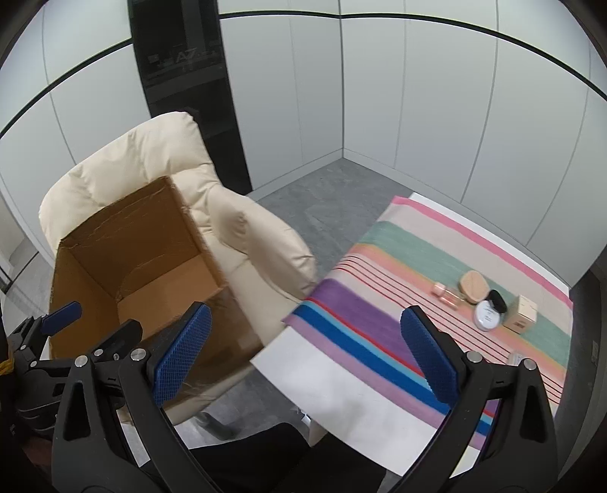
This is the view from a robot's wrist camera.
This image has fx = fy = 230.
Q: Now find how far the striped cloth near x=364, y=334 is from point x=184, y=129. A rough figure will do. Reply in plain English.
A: approx 0.60m
